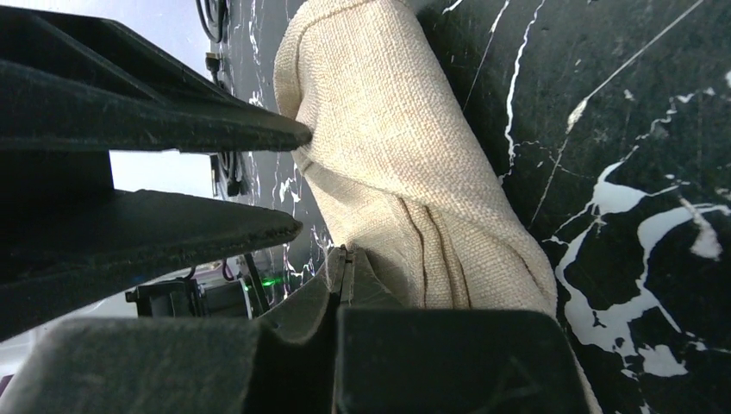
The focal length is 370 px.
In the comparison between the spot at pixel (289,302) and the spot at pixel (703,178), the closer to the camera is the spot at pixel (703,178).
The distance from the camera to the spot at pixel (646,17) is 0.067 m.
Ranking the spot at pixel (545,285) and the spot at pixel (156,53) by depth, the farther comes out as the spot at pixel (156,53).
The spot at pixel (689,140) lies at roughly 0.065 m from the camera.
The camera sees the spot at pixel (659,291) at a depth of 0.072 m.
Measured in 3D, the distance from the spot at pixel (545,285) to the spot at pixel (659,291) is 0.022 m.
